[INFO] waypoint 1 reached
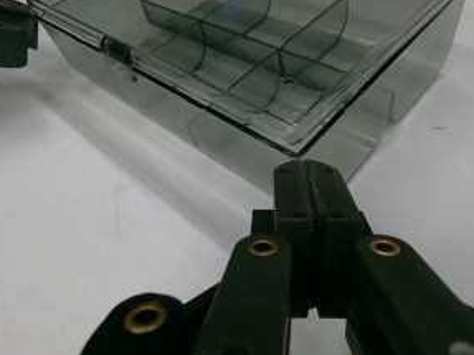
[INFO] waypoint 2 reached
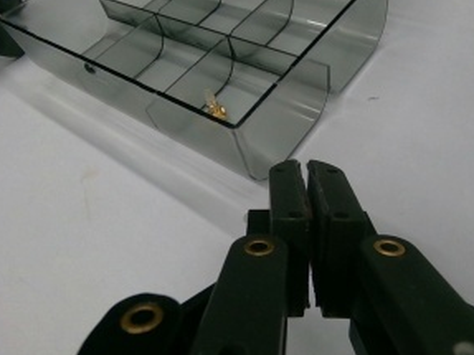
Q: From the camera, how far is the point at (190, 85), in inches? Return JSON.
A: {"result_in": 7.2}
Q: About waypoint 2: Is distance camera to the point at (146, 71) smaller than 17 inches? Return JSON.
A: {"result": true}
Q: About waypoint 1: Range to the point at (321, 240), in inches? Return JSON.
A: {"result_in": 2.9}
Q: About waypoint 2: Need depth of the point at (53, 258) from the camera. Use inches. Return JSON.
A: {"result_in": 6.6}
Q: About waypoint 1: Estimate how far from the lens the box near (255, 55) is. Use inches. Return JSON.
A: {"result_in": 7.5}
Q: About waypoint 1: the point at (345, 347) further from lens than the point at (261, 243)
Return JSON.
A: {"result": true}
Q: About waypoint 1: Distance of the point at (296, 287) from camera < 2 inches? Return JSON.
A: {"result": false}
